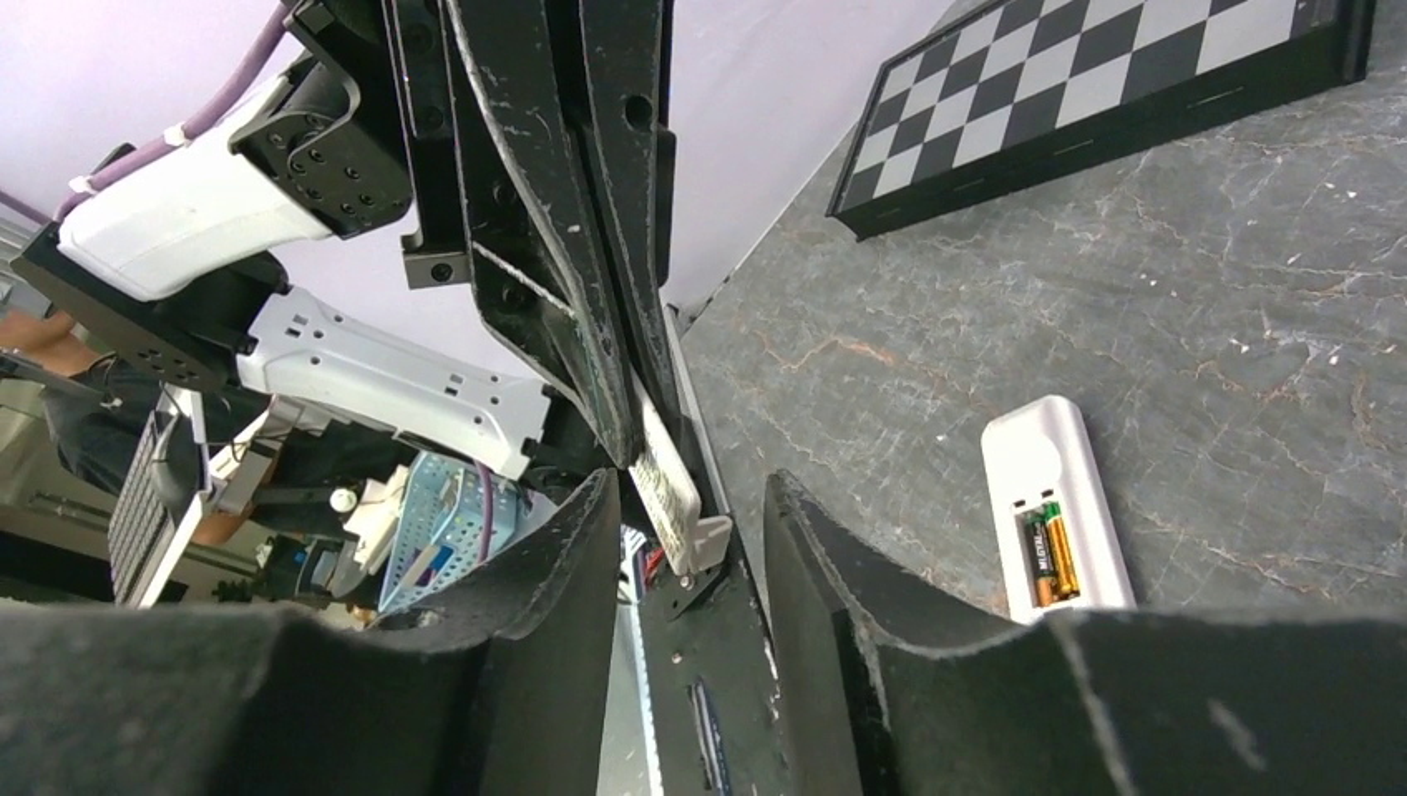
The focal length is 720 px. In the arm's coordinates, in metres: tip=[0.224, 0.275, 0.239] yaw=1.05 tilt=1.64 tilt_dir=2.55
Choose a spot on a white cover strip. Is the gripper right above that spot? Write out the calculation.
White cover strip: pixel (669, 473)
Where the gripper would land: (692, 480)
Offset right in the image ≈ -0.001 m
Offset up in the image ≈ 0.000 m
Image right, in the arm's axes = (cos(yaw), sin(yaw)) = (cos(1.05), sin(1.05)) = (0.498, 0.867)
Image up, in the arm's axes = (-sin(yaw), cos(yaw)) = (-0.867, 0.498)
Move = offset right · image right + offset up · image up = -0.001 · (0.498, 0.867) + 0.000 · (-0.867, 0.498) = (0.000, -0.001) m
New position = tip + move = (0.224, 0.275) + (0.000, -0.001) = (0.224, 0.274) m
Length of the move = √(0.000² + (-0.001)²) = 0.001 m
Lined up (within 0.02 m)? 0.001 < 0.02, so yes
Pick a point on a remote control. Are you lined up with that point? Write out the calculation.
Remote control: pixel (1042, 451)
Where the gripper would land: (692, 480)
Offset right in the image ≈ 0.003 m
Offset up in the image ≈ 0.124 m
Image right, in the arm's axes = (cos(yaw), sin(yaw)) = (cos(1.05), sin(1.05)) = (0.498, 0.867)
Image up, in the arm's axes = (-sin(yaw), cos(yaw)) = (-0.867, 0.498)
Move = offset right · image right + offset up · image up = 0.003 · (0.498, 0.867) + 0.124 · (-0.867, 0.498) = (-0.106, 0.064) m
New position = tip + move = (0.224, 0.275) + (-0.106, 0.064) = (0.118, 0.339) m
Length of the move = √((-0.106)² + 0.064²) = 0.124 m
Lined up (within 0.02 m)? 0.124 ≥ 0.02, so no
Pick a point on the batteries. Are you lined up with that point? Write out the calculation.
Batteries: pixel (1047, 556)
Where the gripper would land: (692, 480)
Offset right in the image ≈ -0.014 m (as if seen from straight overhead; perspective puts the point's pixel right of the landing spot)
Offset up in the image ≈ 0.077 m (as if seen from straight overhead; perspective puts the point's pixel below the landing spot)
Image right, in the arm's axes = (cos(yaw), sin(yaw)) = (cos(1.05), sin(1.05)) = (0.498, 0.867)
Image up, in the arm's axes = (-sin(yaw), cos(yaw)) = (-0.867, 0.498)
Move = offset right · image right + offset up · image up = -0.014 · (0.498, 0.867) + 0.077 · (-0.867, 0.498) = (-0.074, 0.026) m
New position = tip + move = (0.224, 0.275) + (-0.074, 0.026) = (0.150, 0.301) m
Length of the move = √((-0.074)² + 0.026²) = 0.078 m
Lined up (within 0.02 m)? 0.078 ≥ 0.02, so no
